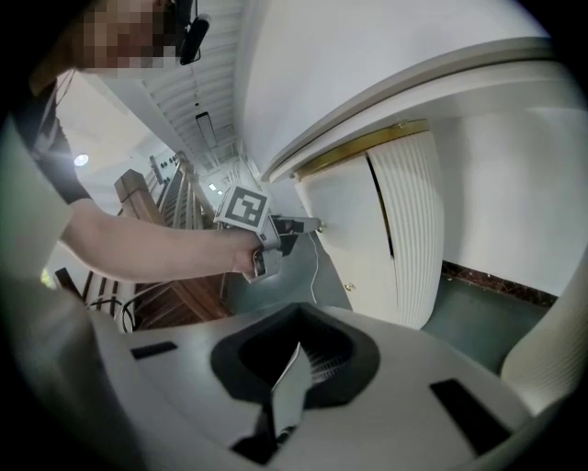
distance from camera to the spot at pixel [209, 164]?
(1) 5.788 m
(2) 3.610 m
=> (2)
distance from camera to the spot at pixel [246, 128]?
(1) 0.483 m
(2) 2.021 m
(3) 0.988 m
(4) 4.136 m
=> (2)
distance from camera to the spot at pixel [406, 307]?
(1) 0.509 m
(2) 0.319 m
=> (2)
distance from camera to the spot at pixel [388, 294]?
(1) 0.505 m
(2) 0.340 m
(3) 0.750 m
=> (2)
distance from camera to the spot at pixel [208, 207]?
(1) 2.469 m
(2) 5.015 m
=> (1)
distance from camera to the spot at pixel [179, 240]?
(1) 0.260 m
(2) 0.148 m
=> (2)
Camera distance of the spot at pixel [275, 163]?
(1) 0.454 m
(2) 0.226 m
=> (2)
